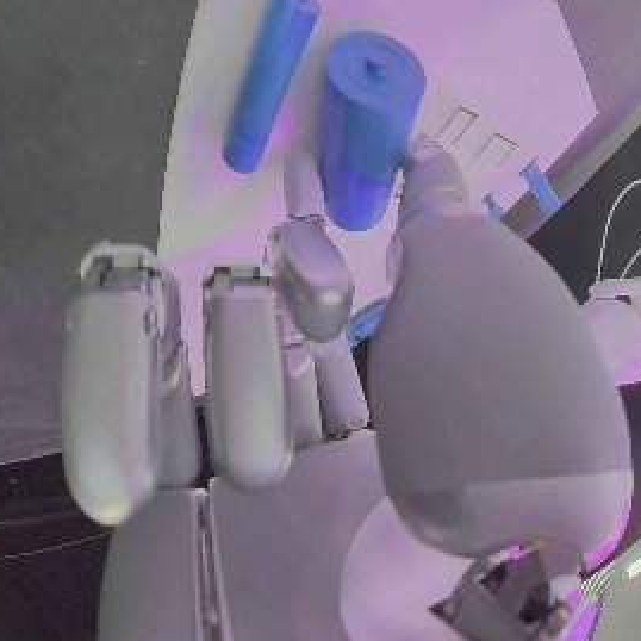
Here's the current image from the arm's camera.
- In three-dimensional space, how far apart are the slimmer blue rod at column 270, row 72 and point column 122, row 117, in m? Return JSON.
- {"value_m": 0.050}
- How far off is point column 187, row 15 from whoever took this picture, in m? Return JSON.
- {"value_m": 0.068}
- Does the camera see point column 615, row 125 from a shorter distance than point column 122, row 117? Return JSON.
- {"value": false}
